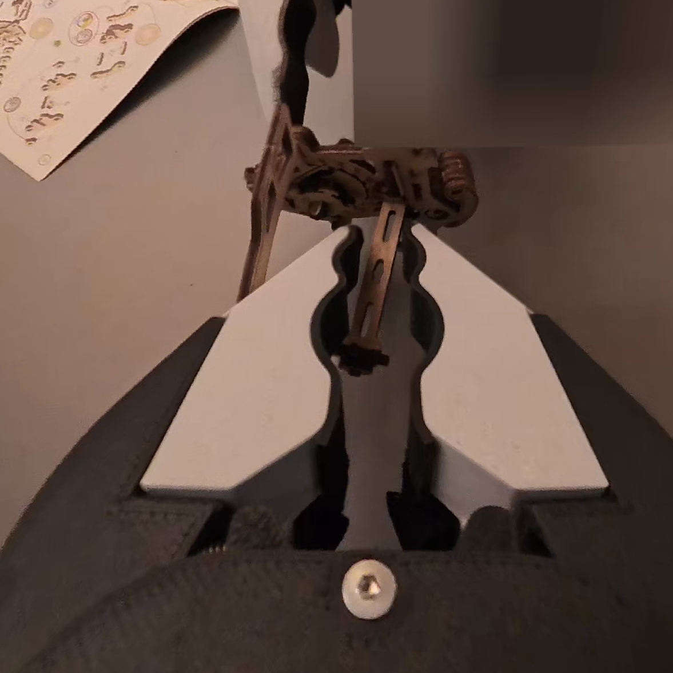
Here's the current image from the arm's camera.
What's the depth of pixel (587, 537) in this frame?
Options: 23 cm | 6 cm | 12 cm | 3 cm
-> 6 cm
So how far away from us is pixel (132, 311) in this picture?
Options: 37 cm | 6 cm | 12 cm | 21 cm
-> 21 cm
Quick one: depth of pixel (110, 215)?
Options: 23 cm | 47 cm
-> 23 cm
When you look at this photo, can you tell me which of the two, pixel (368, 392) or pixel (58, 285), is positioned farther away from the camera that took it?
Options: pixel (58, 285) | pixel (368, 392)
-> pixel (58, 285)
How far apart, point to point, are pixel (151, 443) and pixel (132, 311)?
Options: 15 cm | 31 cm | 143 cm | 67 cm
-> 15 cm
need distance pixel (58, 285) to pixel (460, 192)
Options: 32 cm | 18 cm
-> 18 cm
Which is the closer of the two, pixel (460, 192) or pixel (151, 443)?
Options: pixel (151, 443) | pixel (460, 192)
-> pixel (151, 443)
Using depth, how far is pixel (110, 215) from pixel (587, 537)?
Options: 8 cm | 16 cm | 12 cm | 23 cm
-> 23 cm
